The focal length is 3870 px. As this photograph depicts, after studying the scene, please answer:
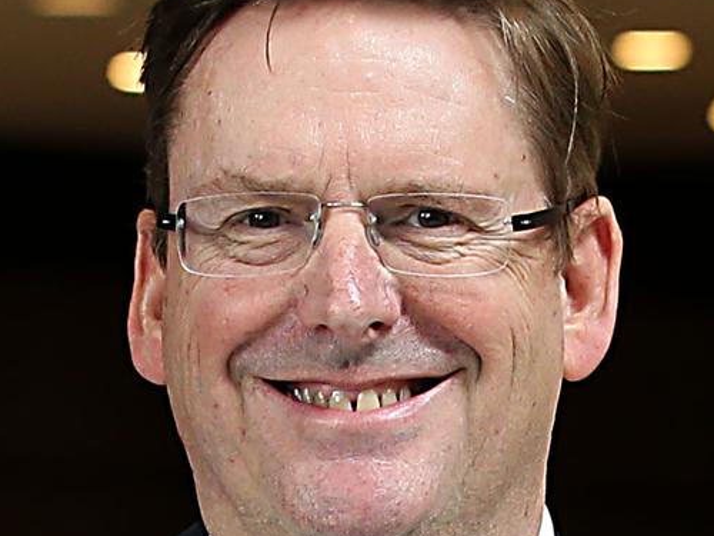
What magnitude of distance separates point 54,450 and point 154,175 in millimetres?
2005

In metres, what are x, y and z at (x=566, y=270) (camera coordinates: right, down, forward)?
(0.19, 0.00, 3.56)

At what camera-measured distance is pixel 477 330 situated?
3305mm

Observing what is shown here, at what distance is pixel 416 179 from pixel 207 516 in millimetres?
408

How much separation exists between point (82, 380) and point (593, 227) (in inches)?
81.5

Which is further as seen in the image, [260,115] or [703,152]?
[703,152]

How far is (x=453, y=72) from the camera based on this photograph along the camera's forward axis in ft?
11.0

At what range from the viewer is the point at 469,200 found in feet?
11.0

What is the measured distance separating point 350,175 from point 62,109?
7.38ft

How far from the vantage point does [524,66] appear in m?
3.47

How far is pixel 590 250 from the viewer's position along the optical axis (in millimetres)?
3602

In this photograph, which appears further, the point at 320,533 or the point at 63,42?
the point at 63,42

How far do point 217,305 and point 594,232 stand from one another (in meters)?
0.44

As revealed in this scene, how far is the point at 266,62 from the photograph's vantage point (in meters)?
3.36

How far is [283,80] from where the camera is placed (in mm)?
3337

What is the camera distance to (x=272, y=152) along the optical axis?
332 cm

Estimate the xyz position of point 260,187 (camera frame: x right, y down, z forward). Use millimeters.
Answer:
(-83, -69, 3334)

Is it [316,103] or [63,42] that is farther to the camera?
[63,42]

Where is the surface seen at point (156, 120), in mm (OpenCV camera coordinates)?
(-188, -138, 3625)

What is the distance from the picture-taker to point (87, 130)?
5499mm

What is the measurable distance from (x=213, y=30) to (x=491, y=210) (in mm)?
317
